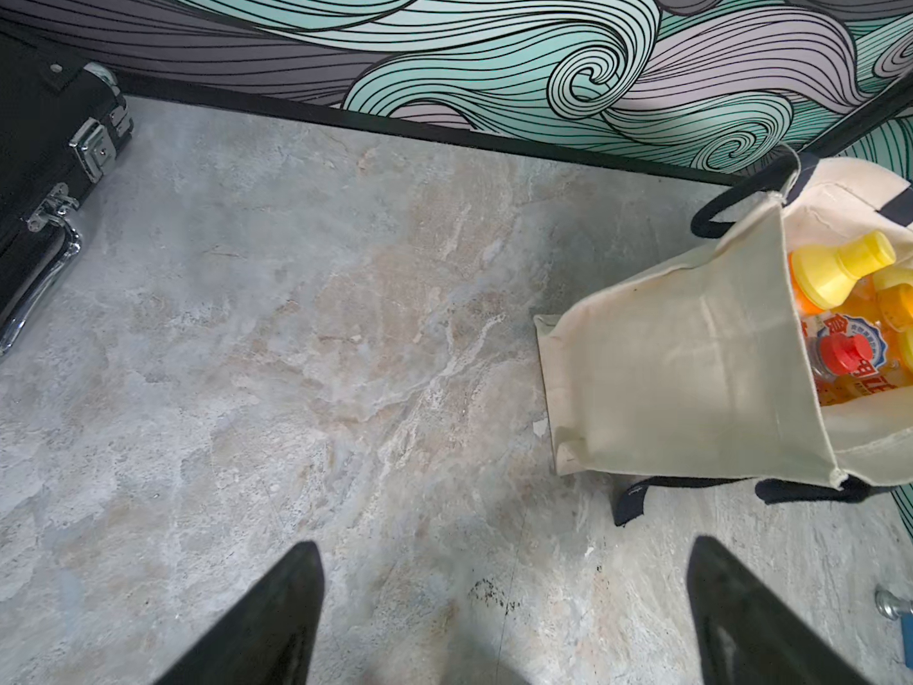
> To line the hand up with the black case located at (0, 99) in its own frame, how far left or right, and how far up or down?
32.0 cm to the left, 7.5 cm up
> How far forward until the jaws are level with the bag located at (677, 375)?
17.8 cm
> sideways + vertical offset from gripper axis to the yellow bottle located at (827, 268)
26.5 cm to the right, 4.4 cm down
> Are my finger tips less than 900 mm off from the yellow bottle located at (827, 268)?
Yes
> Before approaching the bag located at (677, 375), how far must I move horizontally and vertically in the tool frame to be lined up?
11.7 cm to the right, 8.1 cm down
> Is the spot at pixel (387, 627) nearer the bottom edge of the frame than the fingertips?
Yes
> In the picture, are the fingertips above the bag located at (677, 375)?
No
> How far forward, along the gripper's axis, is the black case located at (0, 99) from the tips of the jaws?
23.9 cm
